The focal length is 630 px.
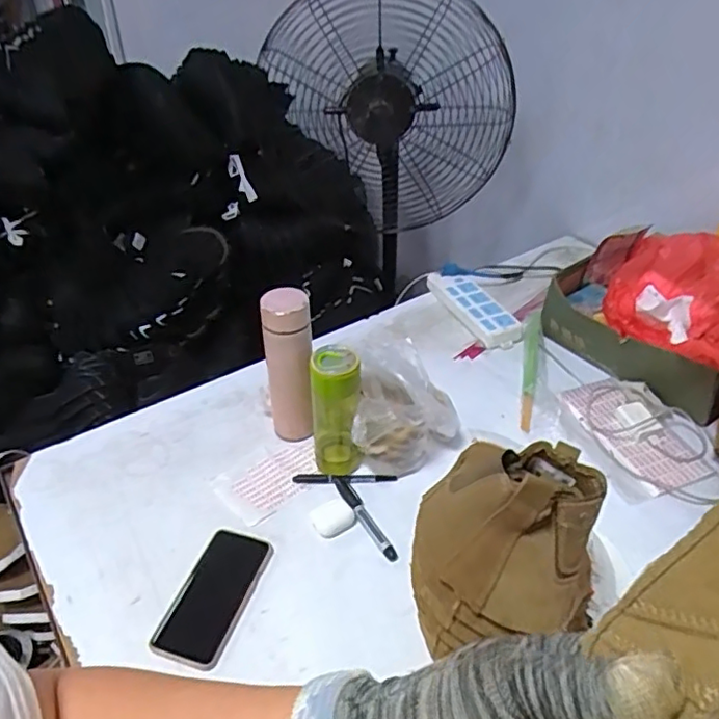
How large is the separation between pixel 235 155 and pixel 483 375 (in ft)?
3.726

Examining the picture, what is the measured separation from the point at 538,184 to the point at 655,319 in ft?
2.178

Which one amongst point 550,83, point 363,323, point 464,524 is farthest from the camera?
point 550,83

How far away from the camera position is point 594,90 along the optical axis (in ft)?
4.456

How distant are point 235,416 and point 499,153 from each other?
90.4 cm

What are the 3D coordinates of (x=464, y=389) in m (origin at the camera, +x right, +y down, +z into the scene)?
(0.184, 0.052, 1.095)

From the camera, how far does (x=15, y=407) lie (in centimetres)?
158.3

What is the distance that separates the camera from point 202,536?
80.9 centimetres

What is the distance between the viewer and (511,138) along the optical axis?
1.431 metres

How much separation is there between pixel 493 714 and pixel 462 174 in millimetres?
1452

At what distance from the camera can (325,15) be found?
1277 millimetres

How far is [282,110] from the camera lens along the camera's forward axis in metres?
1.857

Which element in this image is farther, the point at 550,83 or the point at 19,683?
the point at 550,83

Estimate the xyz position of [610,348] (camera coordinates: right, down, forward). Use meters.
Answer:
(0.407, -0.018, 1.016)

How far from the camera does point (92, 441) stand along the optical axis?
0.967m

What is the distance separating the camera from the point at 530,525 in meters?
0.490

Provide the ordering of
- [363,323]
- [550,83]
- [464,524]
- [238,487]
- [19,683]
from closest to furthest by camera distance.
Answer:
1. [19,683]
2. [464,524]
3. [238,487]
4. [363,323]
5. [550,83]

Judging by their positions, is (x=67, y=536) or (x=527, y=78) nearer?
(x=67, y=536)

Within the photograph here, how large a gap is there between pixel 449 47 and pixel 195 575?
1.170 m

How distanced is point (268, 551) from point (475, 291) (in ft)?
2.271

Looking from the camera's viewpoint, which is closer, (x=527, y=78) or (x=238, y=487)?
(x=238, y=487)

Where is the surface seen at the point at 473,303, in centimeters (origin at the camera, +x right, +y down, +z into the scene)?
(22.2, -10.9, 122.3)

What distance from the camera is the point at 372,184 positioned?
5.054 ft
